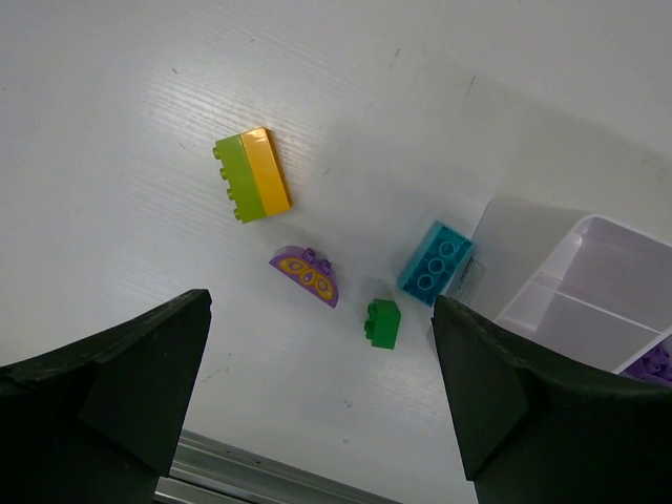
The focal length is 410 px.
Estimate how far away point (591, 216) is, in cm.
21.6
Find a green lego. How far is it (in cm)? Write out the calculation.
Position in the image: (381, 328)
Edges: (377, 347), (386, 300)
Size in the image = sqrt((386 - 377)**2 + (347 - 300)**2) = 48 px
Real size ~ 3.9 cm
Distance from the camera = focal length * real size / size in the image = 410 * 3.9 / 48 = 33.3 cm
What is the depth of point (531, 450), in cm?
7.4
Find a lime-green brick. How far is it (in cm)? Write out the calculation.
Position in the image: (229, 151)
Edges: (225, 139), (251, 220)
Size in the image = sqrt((251 - 225)**2 + (220 - 139)**2) = 85 px
Real size ~ 6.2 cm
Distance from the camera = focal length * real size / size in the image = 410 * 6.2 / 85 = 29.9 cm
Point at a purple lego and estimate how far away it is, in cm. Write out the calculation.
Position in the image: (297, 263)
Edges: (280, 249), (337, 289)
Size in the image = sqrt((337 - 280)**2 + (289 - 249)**2) = 70 px
Real size ~ 5.5 cm
Distance from the camera = focal length * real size / size in the image = 410 * 5.5 / 70 = 32.2 cm
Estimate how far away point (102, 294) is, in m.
0.356
